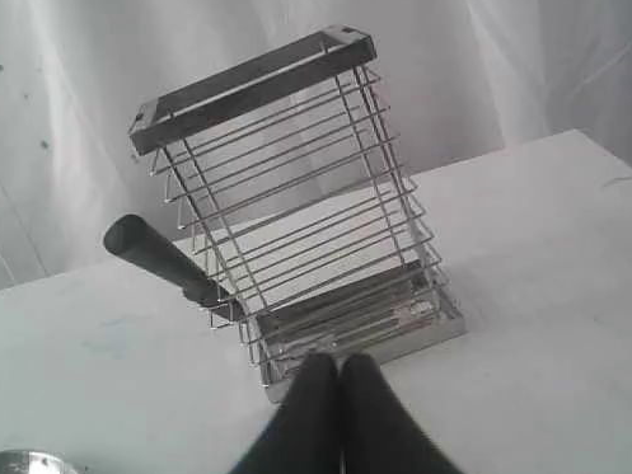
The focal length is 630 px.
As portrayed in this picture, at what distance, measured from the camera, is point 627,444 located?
313 millimetres

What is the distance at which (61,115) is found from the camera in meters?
0.77

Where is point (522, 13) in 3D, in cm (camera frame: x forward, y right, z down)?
(67.3, 22.2, -24.1)

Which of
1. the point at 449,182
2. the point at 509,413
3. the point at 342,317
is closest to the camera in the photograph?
the point at 509,413

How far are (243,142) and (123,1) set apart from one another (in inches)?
7.79

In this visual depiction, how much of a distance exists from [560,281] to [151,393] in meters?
0.32

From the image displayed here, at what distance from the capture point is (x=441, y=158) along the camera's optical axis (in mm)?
755

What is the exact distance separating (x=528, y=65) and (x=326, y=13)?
233 mm

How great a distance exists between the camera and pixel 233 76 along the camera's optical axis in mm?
419

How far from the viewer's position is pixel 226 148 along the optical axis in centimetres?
74.5

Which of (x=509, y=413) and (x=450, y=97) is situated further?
(x=450, y=97)

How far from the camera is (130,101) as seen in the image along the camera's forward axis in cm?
74.7

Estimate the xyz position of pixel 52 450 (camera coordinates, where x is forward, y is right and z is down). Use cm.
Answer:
(46.7, -19.2, 15.6)

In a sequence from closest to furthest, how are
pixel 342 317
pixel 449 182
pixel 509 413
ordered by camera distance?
pixel 509 413 < pixel 342 317 < pixel 449 182

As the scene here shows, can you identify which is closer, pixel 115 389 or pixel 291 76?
pixel 291 76

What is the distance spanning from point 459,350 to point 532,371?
2.07 inches

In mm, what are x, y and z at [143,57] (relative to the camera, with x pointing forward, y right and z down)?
(721, -197, -205)

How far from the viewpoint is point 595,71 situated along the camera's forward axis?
69.7 centimetres

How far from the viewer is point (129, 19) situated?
0.70 meters

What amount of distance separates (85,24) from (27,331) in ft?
1.12

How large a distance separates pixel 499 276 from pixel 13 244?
2.163 feet

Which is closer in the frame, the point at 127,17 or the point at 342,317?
the point at 342,317

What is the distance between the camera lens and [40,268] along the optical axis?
865mm
